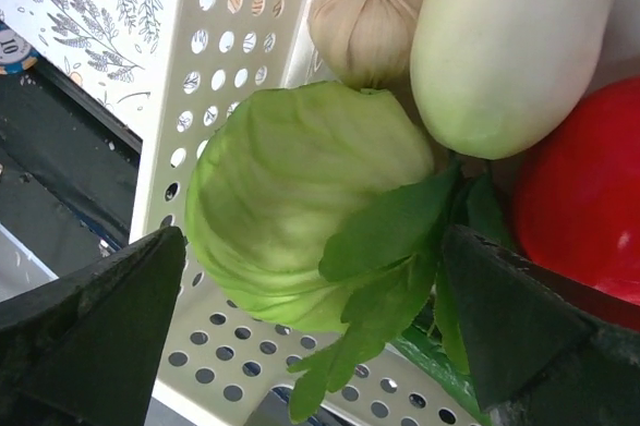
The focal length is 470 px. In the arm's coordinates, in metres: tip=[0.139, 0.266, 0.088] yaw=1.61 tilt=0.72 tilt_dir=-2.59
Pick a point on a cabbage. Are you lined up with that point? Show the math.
Cabbage: pixel (318, 145)
Where the gripper would land if lowered vertically: (312, 235)
Offset right in the picture ≈ -0.001 m
Offset up in the picture ≈ 0.028 m
Picture right, in the arm's axes = (cos(yaw), sin(yaw)) = (cos(1.61), sin(1.61)) = (-0.039, 0.999)
Picture up, in the arm's axes = (-sin(yaw), cos(yaw)) = (-0.999, -0.039)
Move = offset right × picture right + offset up × picture up = -0.001 × (-0.039, 0.999) + 0.028 × (-0.999, -0.039) = (-0.028, -0.002) m
New position = tip + move = (0.139, 0.266) + (-0.028, -0.002) = (0.111, 0.264) m
Distance to move = √((-0.028)² + (-0.002)²) = 0.028 m
Lined up (within 0.02 m)? 0.028 ≥ 0.02, so no
